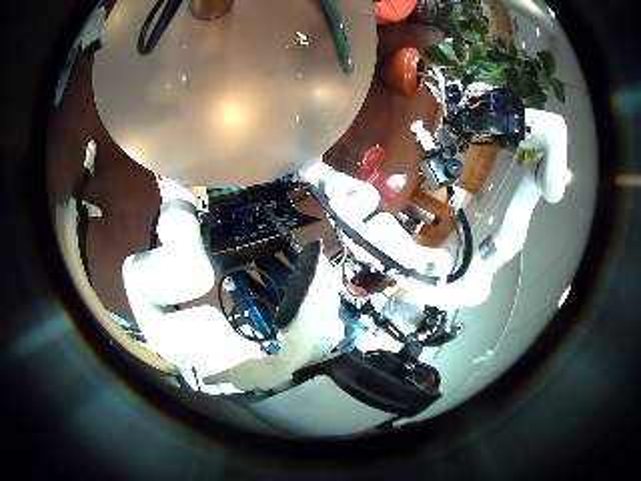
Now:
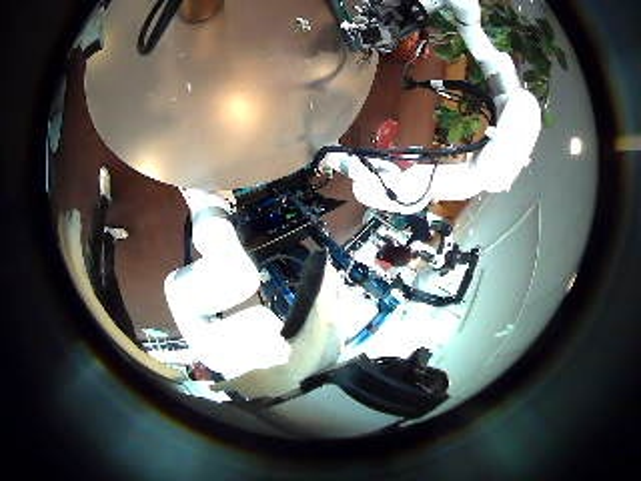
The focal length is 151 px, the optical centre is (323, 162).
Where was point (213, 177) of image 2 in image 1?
[194, 172]
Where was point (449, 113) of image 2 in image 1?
hidden
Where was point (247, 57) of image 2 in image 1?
[245, 59]
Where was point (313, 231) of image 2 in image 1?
[284, 245]
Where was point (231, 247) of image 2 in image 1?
[194, 243]
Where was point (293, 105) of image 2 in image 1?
[281, 113]
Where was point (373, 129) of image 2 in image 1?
[359, 152]
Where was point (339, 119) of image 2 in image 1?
[326, 134]
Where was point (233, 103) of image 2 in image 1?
[223, 100]
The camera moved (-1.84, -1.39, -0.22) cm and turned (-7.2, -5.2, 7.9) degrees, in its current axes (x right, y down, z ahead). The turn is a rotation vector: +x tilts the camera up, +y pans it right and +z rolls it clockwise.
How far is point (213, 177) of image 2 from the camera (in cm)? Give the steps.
Same point in image 1: (194, 172)
Lens distortion: too large to triangulate
Estimated depth ≈ 30.4 cm
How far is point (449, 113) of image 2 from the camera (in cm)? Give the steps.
Same point in image 1: hidden, so can't triangulate
Estimated depth ≈ 147.0 cm
